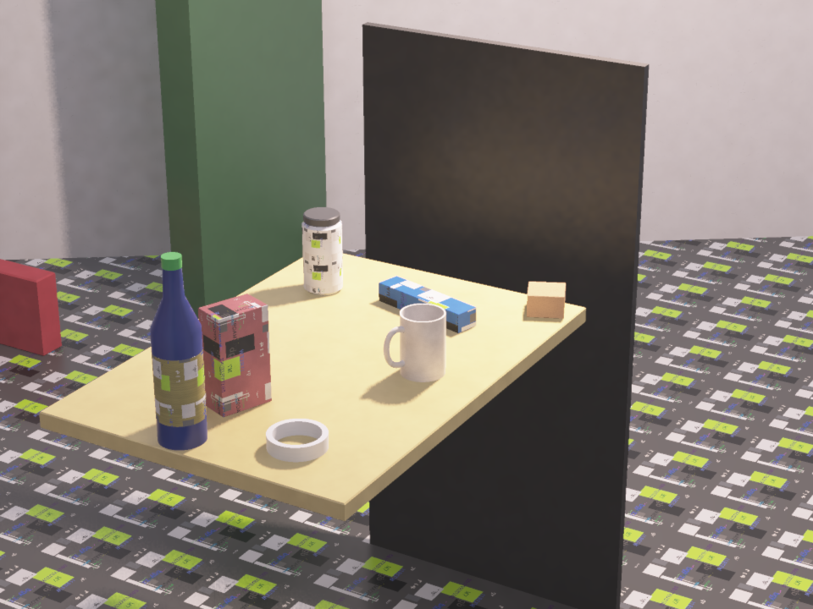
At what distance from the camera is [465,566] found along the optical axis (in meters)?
3.719

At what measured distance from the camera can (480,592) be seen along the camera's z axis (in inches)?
144.07

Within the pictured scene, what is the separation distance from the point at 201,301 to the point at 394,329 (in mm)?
2110

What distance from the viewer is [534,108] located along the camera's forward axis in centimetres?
323.8

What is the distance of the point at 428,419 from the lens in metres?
2.717

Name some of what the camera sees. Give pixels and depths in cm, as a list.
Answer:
- box [235,354]: 270.1 cm
- bottle [178,364]: 257.2 cm

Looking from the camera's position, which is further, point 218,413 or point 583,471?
point 583,471

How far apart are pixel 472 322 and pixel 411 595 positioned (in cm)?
85.3

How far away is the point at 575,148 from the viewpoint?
3.223 m

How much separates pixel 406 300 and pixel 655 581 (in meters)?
1.002

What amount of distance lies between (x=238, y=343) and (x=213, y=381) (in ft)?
0.248

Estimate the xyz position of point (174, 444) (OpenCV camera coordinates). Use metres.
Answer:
(-0.350, 0.211, 2.626)

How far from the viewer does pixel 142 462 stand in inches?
164.59

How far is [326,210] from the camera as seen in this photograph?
314.5 cm

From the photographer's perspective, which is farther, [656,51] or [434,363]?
[656,51]

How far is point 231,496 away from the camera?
13.227 feet

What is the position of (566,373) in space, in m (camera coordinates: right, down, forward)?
(0.312, 0.135, 3.411)
